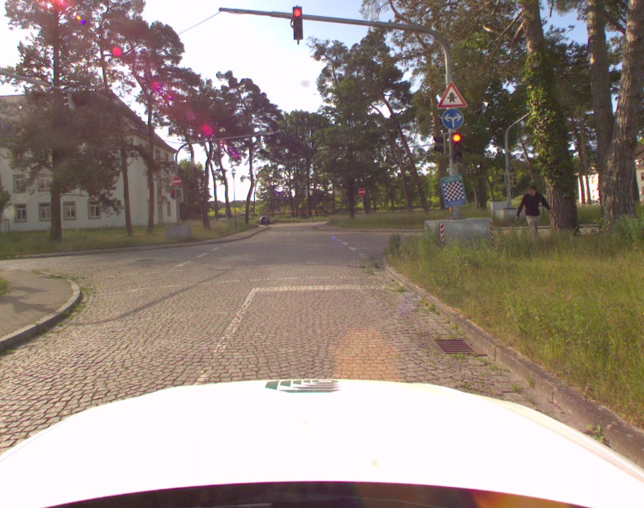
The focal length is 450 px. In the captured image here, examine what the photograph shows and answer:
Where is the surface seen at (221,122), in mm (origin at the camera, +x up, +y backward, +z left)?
(9922, -32908, 7723)

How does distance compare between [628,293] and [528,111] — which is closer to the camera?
[628,293]

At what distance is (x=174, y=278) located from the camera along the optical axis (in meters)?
11.7

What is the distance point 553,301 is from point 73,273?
47.7 ft

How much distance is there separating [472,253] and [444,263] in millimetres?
818

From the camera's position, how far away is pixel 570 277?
288 inches

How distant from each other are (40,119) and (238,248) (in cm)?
1453

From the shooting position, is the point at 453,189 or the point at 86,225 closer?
the point at 453,189

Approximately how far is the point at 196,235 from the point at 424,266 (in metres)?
26.9

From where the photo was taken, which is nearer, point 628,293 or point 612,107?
point 628,293

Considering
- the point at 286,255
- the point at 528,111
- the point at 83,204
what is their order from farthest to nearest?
the point at 83,204, the point at 286,255, the point at 528,111

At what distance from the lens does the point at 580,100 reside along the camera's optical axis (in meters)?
18.9

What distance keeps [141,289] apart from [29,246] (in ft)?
60.8

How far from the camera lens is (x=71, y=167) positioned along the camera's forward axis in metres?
24.1

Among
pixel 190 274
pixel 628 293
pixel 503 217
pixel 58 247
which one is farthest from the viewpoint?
pixel 503 217

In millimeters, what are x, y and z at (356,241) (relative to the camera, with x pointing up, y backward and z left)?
(636, -21995, -1584)

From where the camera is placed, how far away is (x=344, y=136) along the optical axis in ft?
135

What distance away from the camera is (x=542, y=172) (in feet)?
43.9

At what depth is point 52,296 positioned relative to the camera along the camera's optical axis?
31.6 feet

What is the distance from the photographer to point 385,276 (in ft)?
35.4

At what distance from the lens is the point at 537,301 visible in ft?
17.4

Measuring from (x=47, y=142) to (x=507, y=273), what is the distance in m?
24.9

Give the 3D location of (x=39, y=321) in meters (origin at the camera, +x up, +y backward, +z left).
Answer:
(-1.06, -7.05, 4.54)
